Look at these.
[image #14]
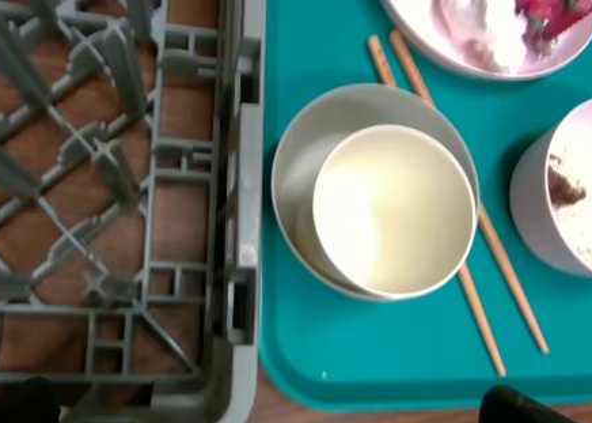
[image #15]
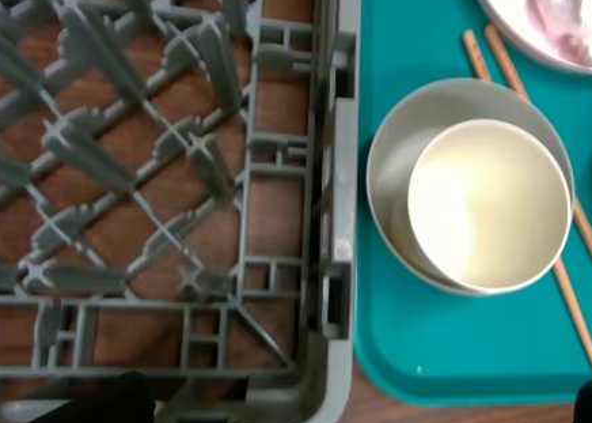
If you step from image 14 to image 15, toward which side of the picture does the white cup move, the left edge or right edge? Right edge.
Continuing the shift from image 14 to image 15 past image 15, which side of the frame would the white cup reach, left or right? Right.
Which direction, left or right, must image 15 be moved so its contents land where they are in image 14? Left.
